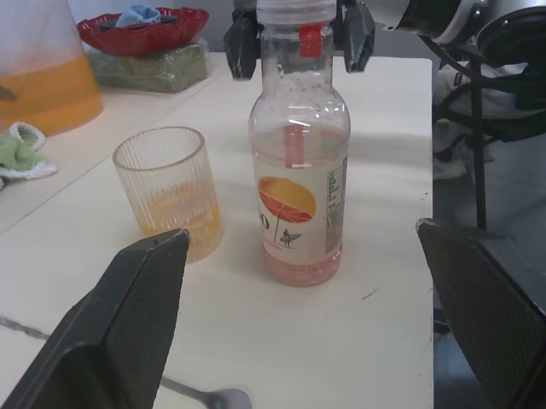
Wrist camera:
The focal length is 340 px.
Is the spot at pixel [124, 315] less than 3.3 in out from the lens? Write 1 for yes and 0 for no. 1
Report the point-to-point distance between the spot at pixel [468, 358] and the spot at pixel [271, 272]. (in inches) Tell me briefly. Around 7.6 in, point to point.
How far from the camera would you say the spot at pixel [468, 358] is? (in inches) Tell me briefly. Maybe 3.0 in.
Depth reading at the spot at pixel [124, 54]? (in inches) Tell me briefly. Depth: 22.6 in.
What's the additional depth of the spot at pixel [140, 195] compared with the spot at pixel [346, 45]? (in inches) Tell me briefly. Depth difference is 2.4 in.
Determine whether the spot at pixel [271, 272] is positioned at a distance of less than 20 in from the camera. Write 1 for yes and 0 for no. 1
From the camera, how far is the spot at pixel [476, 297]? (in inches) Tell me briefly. 2.9 in or so.
